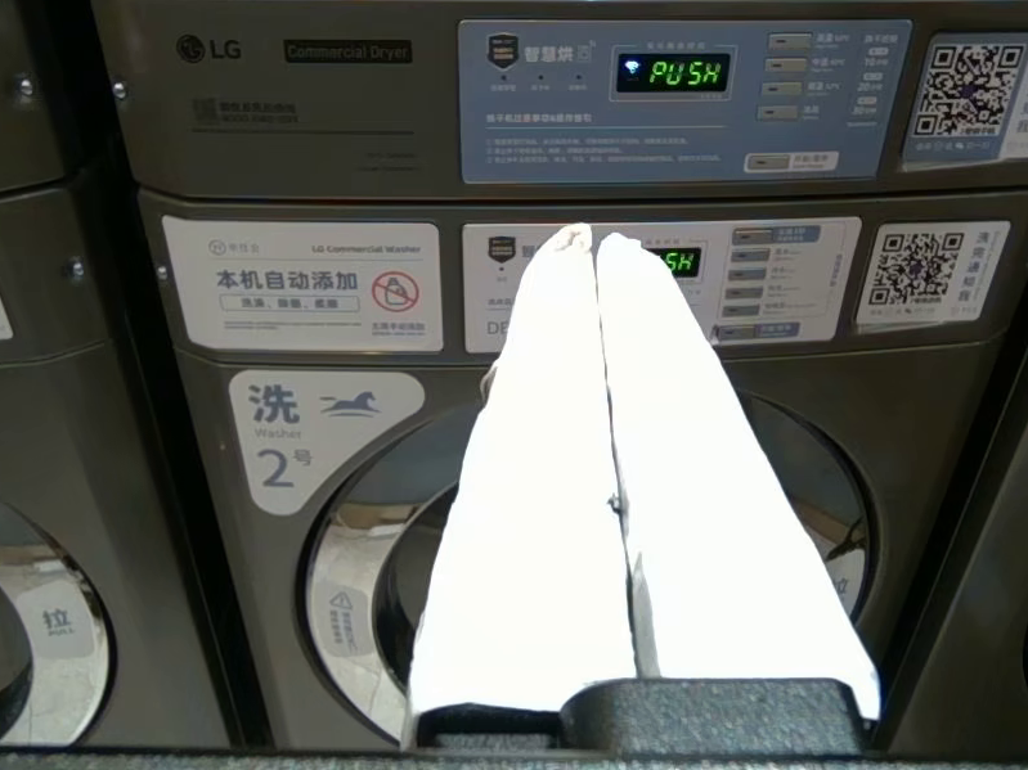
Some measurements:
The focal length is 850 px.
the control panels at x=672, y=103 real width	10.3 cm
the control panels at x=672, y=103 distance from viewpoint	53.5 cm
